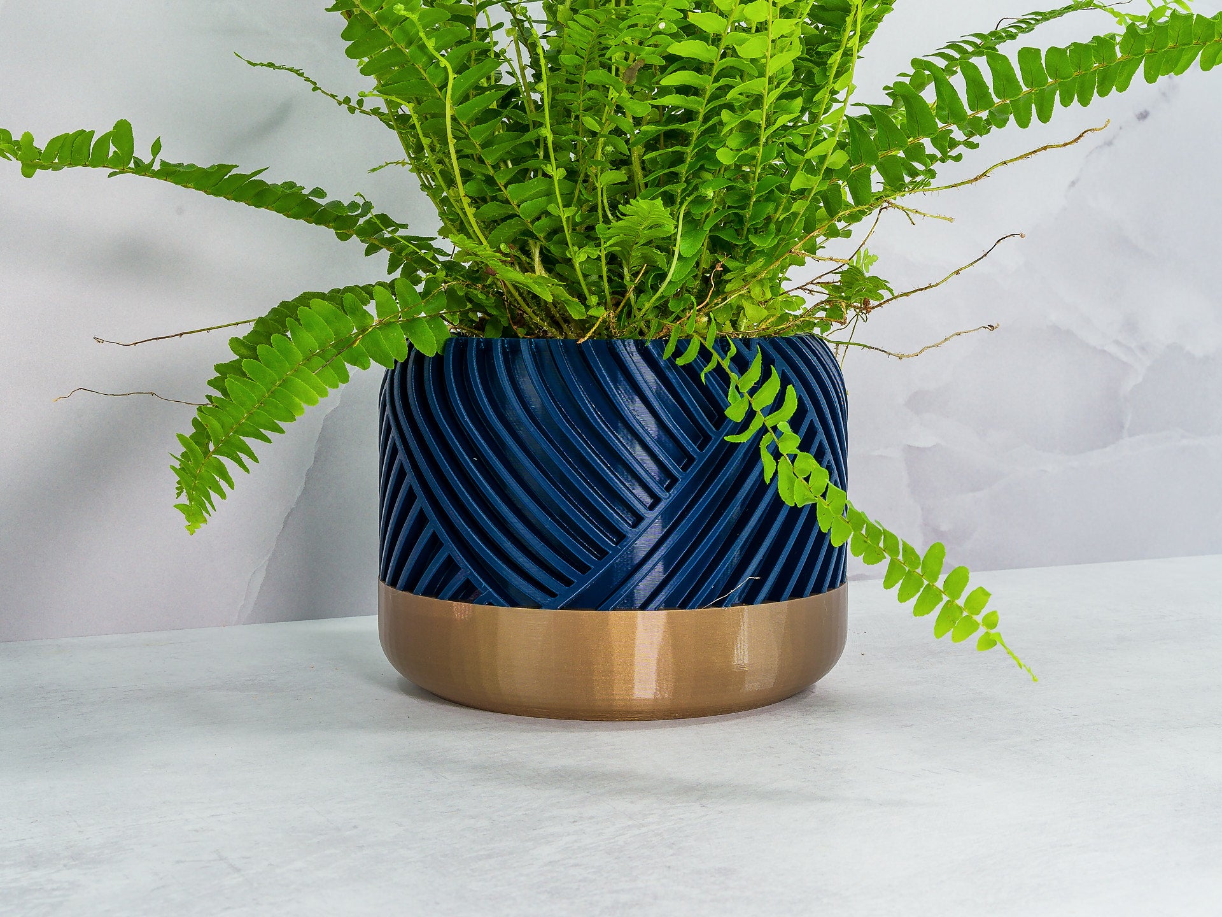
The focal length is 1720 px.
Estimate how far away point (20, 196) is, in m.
0.683
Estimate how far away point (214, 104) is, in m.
0.718
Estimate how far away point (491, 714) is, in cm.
57.9
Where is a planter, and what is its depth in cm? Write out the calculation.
Pixel: (603, 532)
Edge pixels: (382, 491), (841, 576)
Size in the image = sqrt((841 - 382)^2 + (576 - 491)^2) = 467 px
Physical size: about 14.9 cm
Depth = focal length * physical size / size in the image = 1720 * 14.9 / 467 = 54.9 cm
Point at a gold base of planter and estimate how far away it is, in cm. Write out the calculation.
Pixel: (612, 657)
Edge pixels: (385, 649), (840, 653)
Size in the image = sqrt((840 - 385)^2 + (653 - 649)^2) = 455 px
Physical size: about 14.7 cm
Depth = focal length * physical size / size in the image = 1720 * 14.7 / 455 = 55.6 cm
